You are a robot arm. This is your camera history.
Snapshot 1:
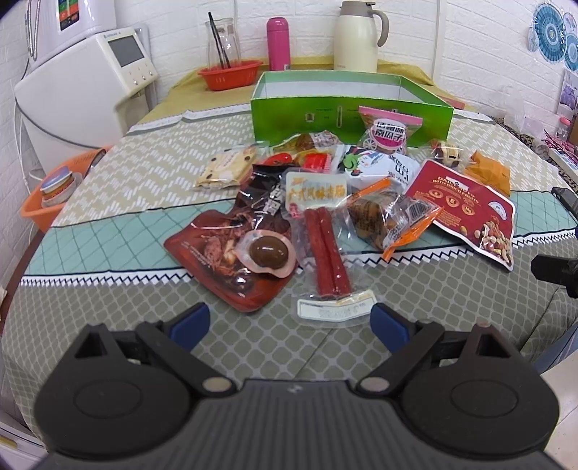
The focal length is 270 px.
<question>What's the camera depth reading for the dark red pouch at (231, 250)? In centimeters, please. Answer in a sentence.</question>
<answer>The dark red pouch at (231, 250) has a depth from the camera of 20.3 cm.</answer>
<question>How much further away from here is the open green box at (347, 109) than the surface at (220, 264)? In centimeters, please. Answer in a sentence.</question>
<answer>Along the viewing axis, the open green box at (347, 109) lies beyond the surface at (220, 264) by 11.3 cm.</answer>
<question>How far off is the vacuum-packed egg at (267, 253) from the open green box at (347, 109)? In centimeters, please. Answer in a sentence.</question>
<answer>The straight-line distance between the open green box at (347, 109) and the vacuum-packed egg at (267, 253) is 22.5 cm.</answer>
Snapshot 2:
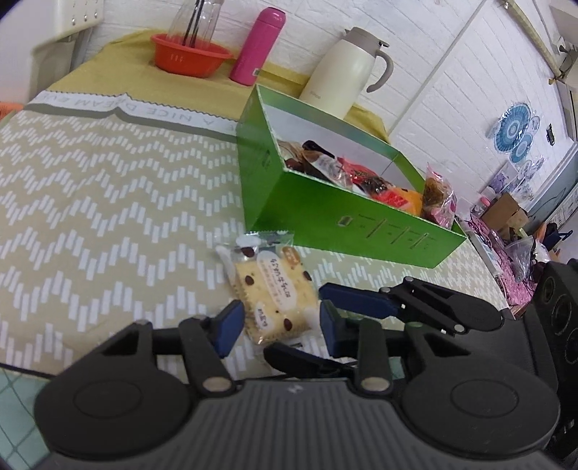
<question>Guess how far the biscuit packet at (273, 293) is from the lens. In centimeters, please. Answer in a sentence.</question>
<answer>From the look of it, the biscuit packet at (273, 293) is 17.5 cm from the camera.</answer>
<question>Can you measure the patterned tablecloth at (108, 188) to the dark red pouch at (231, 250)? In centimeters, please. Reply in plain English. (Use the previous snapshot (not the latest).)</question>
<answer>Straight-line distance, the patterned tablecloth at (108, 188) to the dark red pouch at (231, 250): 24.9 cm.</answer>
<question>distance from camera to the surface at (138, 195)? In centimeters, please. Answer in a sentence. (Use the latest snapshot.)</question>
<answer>Relative to the camera, the surface at (138, 195) sits at a depth of 18.7 cm.</answer>
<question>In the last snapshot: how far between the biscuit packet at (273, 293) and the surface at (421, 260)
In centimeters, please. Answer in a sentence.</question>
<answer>The surface at (421, 260) lies at a distance from the biscuit packet at (273, 293) of about 22.8 cm.</answer>
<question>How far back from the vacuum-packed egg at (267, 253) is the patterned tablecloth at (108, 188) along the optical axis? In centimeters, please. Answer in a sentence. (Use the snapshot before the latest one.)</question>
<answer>The depth of the patterned tablecloth at (108, 188) exceeds that of the vacuum-packed egg at (267, 253) by 10.9 cm.</answer>
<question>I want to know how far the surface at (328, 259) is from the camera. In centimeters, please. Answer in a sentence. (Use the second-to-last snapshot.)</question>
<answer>Measured from the camera, the surface at (328, 259) is 19.4 cm away.</answer>
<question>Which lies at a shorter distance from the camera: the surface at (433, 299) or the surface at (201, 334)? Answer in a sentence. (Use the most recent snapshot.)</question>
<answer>Depth-wise, of the surface at (433, 299) and the surface at (201, 334), the nearer is the surface at (201, 334).</answer>
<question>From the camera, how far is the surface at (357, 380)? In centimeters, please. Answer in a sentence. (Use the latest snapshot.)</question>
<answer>The estimated depth of the surface at (357, 380) from the camera is 6.0 cm.</answer>
